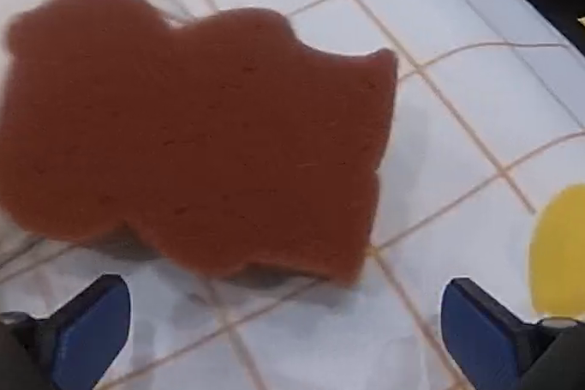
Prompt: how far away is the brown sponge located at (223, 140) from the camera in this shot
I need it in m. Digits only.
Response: 0.178

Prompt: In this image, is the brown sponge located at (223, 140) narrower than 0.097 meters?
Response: yes

